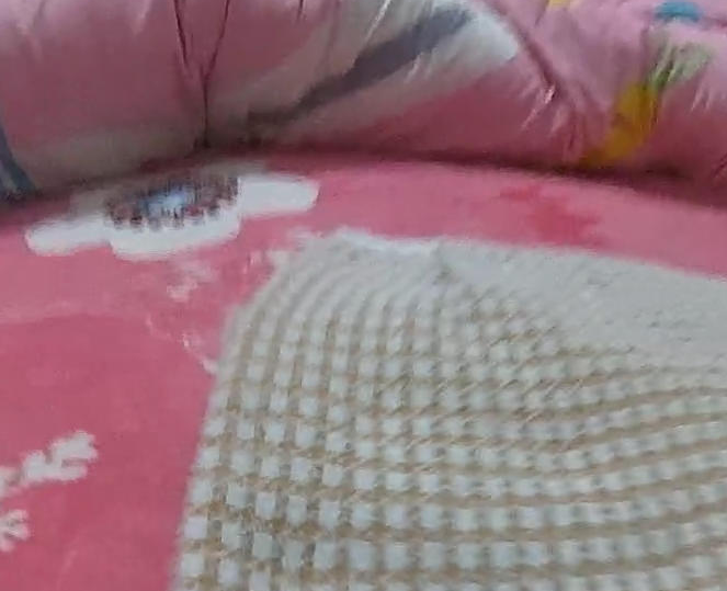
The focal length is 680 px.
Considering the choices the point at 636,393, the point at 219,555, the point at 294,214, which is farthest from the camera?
the point at 294,214

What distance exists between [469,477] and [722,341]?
0.614 ft

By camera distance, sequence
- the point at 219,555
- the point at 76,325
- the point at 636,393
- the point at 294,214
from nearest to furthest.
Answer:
the point at 219,555, the point at 636,393, the point at 76,325, the point at 294,214

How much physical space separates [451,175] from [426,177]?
28 mm

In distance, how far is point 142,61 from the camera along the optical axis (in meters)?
0.61

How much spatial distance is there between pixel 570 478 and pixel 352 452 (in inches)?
3.21

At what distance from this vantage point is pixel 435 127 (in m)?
0.71

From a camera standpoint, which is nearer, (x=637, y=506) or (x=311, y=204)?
(x=637, y=506)

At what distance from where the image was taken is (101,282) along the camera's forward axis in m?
0.47

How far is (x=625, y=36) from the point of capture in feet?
2.28

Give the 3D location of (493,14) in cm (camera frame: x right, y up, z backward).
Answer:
(12.1, 31.9, -70.5)

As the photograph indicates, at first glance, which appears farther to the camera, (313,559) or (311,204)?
(311,204)

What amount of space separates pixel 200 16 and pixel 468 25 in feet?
0.90

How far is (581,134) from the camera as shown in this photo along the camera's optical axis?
718 millimetres

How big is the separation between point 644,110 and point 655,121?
0.068 ft

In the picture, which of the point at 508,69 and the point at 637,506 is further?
the point at 508,69

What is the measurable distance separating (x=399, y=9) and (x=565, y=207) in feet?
0.89

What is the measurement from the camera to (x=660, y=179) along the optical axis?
0.80m

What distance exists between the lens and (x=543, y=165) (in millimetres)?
752

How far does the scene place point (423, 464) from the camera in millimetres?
239

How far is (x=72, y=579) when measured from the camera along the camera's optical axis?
0.23m

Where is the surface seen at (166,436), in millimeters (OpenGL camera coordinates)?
(-93, -59, -302)

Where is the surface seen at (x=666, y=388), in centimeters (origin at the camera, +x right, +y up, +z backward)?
(13.0, -3.8, -27.1)
